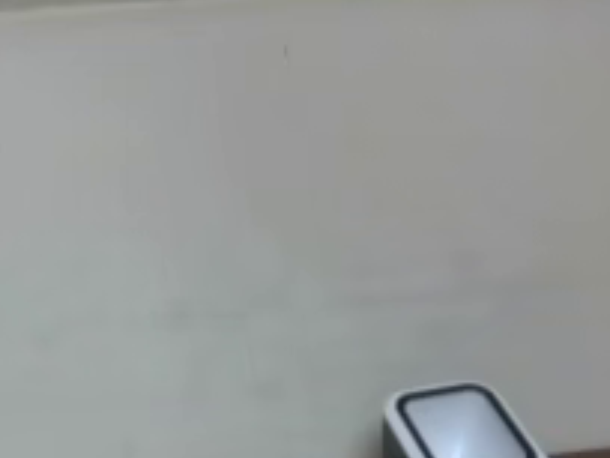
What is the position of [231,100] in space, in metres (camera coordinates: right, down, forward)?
(-0.050, -0.082, 0.642)

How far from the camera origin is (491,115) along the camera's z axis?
687 millimetres

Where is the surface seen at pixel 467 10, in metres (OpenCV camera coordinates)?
(0.100, -0.137, 0.665)

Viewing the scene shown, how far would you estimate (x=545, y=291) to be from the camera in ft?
2.403

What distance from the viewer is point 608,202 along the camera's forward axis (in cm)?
72.5

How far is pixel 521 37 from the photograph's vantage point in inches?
26.72

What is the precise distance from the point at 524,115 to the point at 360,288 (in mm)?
158

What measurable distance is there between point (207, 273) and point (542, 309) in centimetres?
24.8

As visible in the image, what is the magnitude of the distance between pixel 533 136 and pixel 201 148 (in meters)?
0.226

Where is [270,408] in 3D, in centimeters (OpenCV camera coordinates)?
(-2.6, 13.2, 70.7)

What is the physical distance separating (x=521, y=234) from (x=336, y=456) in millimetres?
208

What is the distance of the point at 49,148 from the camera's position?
0.622 m

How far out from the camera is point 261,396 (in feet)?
2.304

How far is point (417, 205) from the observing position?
69.2 centimetres

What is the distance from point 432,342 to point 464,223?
9.0 centimetres

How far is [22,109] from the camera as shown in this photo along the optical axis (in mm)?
612

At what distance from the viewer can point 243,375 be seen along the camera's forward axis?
0.695m
